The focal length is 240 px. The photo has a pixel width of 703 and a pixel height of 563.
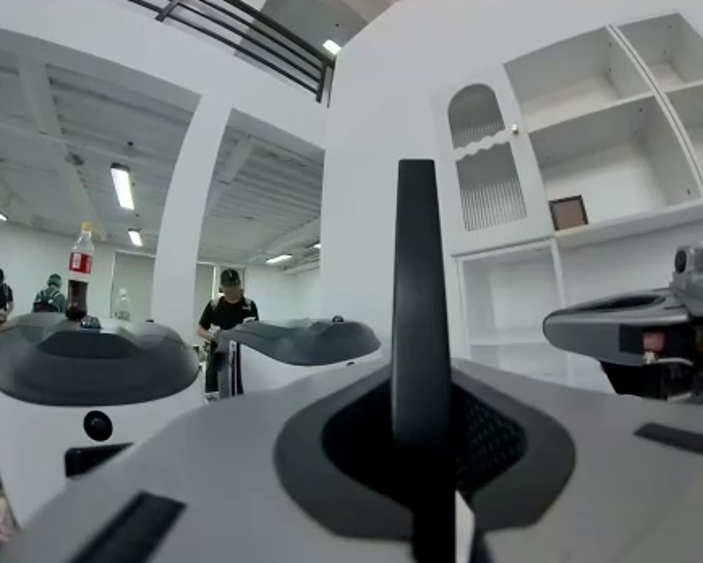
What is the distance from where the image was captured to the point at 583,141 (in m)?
0.444

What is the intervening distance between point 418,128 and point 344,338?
3.580 feet

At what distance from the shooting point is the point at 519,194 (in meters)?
0.506

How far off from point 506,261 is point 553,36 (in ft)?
3.536

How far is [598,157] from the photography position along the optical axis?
0.469 m

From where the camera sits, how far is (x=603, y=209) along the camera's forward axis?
0.484 metres

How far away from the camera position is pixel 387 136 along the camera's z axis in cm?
126.5

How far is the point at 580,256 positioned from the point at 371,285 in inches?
38.45

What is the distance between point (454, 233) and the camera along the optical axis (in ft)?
2.146

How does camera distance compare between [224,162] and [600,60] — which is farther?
[224,162]

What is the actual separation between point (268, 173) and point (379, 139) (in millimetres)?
1705

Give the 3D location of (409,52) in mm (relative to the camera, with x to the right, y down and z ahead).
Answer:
(301, -1515, 1163)

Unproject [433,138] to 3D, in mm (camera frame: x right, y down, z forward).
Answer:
(379, -704, 1015)

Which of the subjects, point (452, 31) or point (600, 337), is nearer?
point (600, 337)

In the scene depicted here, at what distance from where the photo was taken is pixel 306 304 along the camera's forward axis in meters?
6.048

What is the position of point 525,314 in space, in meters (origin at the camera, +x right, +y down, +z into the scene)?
(0.587, 0.136, 0.708)

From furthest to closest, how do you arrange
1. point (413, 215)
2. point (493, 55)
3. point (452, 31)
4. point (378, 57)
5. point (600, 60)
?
point (378, 57) > point (452, 31) > point (493, 55) > point (600, 60) > point (413, 215)

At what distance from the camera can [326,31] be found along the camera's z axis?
235.4 centimetres

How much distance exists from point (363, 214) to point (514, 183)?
3.143ft

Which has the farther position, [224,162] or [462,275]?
[224,162]

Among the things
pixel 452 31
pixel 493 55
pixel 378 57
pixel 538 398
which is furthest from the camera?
pixel 378 57

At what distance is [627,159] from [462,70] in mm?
924

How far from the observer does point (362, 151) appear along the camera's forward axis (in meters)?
1.440
